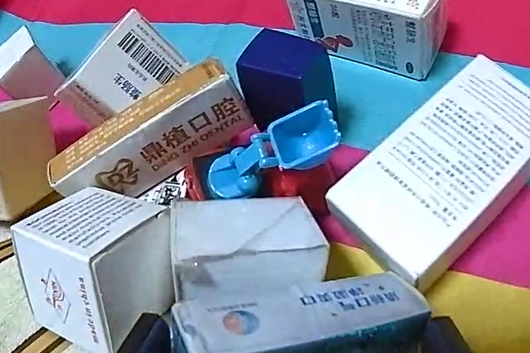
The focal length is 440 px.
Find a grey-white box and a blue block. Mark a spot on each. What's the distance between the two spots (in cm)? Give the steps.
Grey-white box: at (247, 245), depth ≈ 11.8 cm
Blue block: at (282, 74), depth ≈ 14.6 cm
Offset across the image ≈ 5.7 cm
Depth offset = 14.6 − 11.8 = 2.8 cm
Total distance = √(offset across the image² + depth offset²) = √(5.7² + 2.8²) = 6.4 cm
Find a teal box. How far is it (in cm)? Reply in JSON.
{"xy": [297, 351], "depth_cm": 9.8}
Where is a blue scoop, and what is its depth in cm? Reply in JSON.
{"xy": [297, 141], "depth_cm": 13.8}
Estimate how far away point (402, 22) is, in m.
0.16
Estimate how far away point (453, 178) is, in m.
0.13
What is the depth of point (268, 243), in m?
0.12
